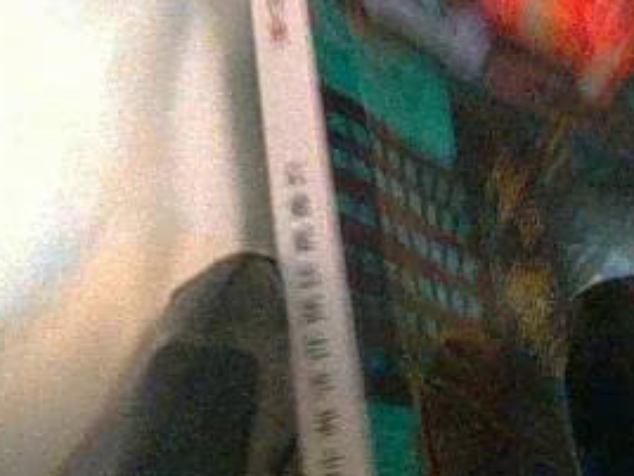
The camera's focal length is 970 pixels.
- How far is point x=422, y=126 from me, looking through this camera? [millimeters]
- 113mm
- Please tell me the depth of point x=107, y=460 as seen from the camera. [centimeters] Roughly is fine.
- 7cm
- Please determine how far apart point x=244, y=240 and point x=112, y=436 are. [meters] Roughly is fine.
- 0.03m
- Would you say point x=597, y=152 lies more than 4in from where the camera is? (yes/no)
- yes
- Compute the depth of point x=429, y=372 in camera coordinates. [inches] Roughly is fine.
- 4in
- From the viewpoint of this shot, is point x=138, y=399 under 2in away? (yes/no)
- no
